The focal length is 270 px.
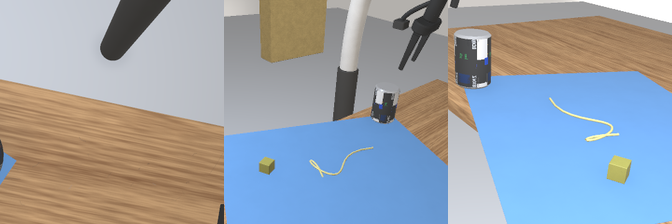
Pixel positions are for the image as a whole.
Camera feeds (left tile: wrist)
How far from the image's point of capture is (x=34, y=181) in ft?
0.822

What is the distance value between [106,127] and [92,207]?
0.255 feet

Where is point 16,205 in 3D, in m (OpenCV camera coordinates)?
(-0.091, 0.089, 0.247)

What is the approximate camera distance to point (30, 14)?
91.8 centimetres

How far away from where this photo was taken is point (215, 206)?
28.0cm

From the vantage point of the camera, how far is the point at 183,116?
998 millimetres

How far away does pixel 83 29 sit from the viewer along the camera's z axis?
37.31 inches

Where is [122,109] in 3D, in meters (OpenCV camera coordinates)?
(0.010, -0.002, 0.268)

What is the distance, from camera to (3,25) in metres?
0.901

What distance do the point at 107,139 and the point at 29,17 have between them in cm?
79.6

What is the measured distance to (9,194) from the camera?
9.69 inches

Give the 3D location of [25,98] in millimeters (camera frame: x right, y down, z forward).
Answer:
(-83, -13, 252)

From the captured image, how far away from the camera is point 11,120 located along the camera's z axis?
24.9 centimetres

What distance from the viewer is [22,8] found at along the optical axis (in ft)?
2.996
